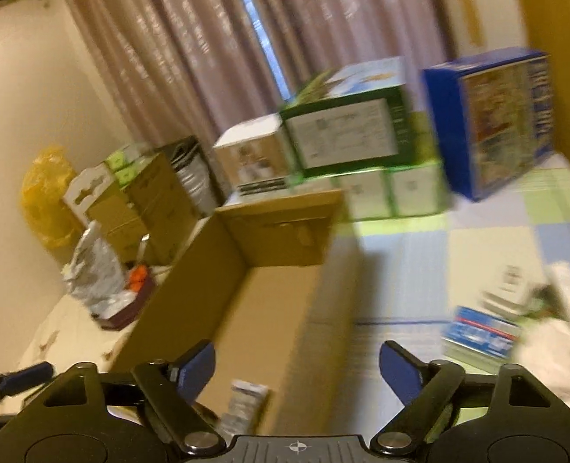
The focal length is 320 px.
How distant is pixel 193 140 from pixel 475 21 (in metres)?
1.41

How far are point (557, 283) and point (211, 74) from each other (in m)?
1.65

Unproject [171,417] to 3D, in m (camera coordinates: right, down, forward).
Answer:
(-0.026, 0.040, 0.061)

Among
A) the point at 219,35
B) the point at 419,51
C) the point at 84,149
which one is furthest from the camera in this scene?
the point at 84,149

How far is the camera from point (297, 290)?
492 millimetres

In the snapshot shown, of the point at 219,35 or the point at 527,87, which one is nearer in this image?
the point at 527,87

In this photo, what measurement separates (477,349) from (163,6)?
1.84m

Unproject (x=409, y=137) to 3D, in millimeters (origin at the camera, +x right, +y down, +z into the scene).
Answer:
(185, -145, 456)

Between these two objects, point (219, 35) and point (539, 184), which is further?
point (219, 35)

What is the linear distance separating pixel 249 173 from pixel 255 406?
42.4 centimetres

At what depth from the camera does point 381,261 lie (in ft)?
1.57

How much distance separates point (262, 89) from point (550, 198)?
4.511ft

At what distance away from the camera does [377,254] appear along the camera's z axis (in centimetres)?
49.4

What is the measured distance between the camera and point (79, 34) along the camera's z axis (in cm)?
146.4

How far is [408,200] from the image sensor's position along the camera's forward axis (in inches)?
20.22

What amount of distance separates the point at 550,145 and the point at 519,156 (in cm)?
13.0

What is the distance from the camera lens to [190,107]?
1.60 metres

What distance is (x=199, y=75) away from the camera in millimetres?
1513

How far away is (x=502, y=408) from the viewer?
0.180 ft

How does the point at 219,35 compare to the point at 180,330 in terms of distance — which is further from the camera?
the point at 219,35

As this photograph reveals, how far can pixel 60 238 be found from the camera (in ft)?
4.47

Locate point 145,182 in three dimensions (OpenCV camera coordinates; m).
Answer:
(-0.581, -0.213, 1.276)

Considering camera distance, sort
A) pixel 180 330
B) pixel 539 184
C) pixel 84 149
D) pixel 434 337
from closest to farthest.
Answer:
pixel 434 337, pixel 180 330, pixel 539 184, pixel 84 149
